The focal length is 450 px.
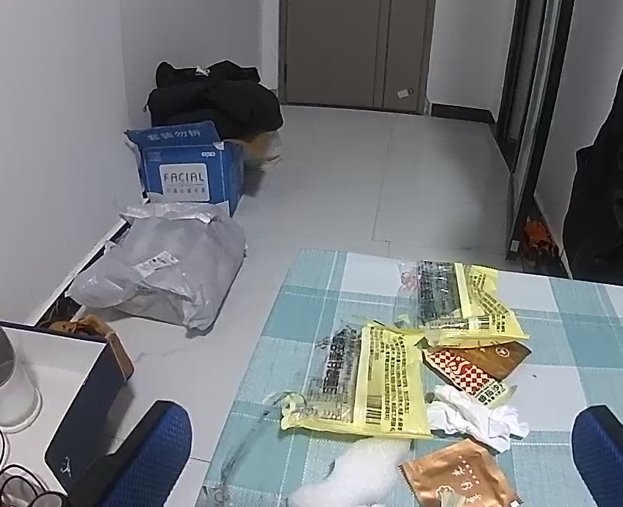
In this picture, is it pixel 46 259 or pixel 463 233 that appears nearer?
pixel 46 259

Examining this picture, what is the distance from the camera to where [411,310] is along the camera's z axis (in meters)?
0.42

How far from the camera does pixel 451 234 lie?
4.498ft

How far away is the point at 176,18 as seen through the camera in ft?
4.66

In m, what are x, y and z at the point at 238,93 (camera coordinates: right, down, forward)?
(-0.221, -0.463, 1.253)

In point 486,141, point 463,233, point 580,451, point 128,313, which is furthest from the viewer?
point 486,141

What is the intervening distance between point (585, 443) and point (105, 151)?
1.30m

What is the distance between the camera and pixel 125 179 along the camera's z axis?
1.29 m

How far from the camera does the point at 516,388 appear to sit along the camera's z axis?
0.32 metres

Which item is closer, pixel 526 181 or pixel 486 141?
pixel 526 181

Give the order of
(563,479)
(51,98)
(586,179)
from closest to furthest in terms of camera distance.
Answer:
1. (563,479)
2. (586,179)
3. (51,98)

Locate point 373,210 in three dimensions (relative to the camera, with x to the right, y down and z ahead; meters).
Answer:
(0.204, -0.142, 1.493)

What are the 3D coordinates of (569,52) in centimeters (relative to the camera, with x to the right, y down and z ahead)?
(70.9, -59.3, 105.3)

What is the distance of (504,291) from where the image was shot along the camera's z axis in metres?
0.44

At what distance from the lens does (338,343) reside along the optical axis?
0.38m

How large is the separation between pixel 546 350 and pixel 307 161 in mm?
1567

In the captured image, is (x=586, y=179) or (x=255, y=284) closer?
(x=586, y=179)

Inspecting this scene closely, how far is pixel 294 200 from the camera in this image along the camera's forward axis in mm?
1556

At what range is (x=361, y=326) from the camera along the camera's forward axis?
1.313 ft

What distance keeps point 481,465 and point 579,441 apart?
0.705 feet

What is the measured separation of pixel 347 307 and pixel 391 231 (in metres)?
0.99

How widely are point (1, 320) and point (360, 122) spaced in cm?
193.2

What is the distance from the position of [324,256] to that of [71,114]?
876mm
